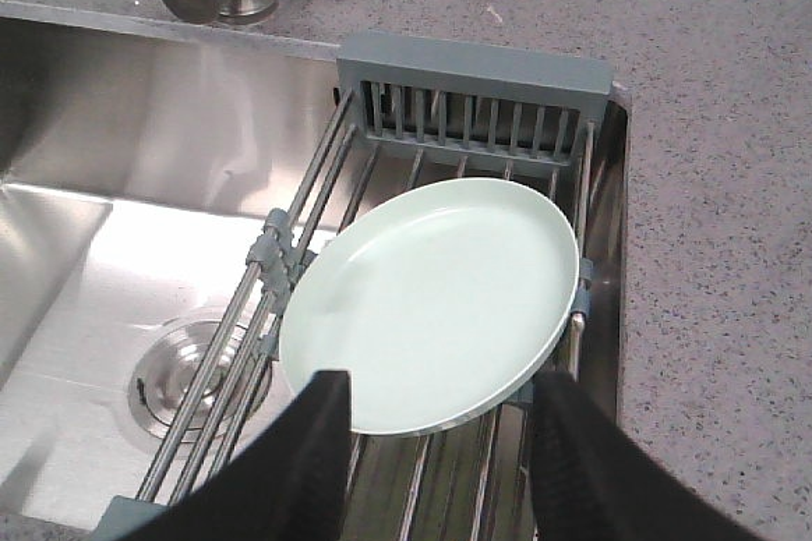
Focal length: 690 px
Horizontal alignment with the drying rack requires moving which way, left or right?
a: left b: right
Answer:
a
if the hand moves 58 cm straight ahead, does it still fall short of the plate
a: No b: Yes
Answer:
a
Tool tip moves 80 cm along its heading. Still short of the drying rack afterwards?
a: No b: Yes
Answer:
a
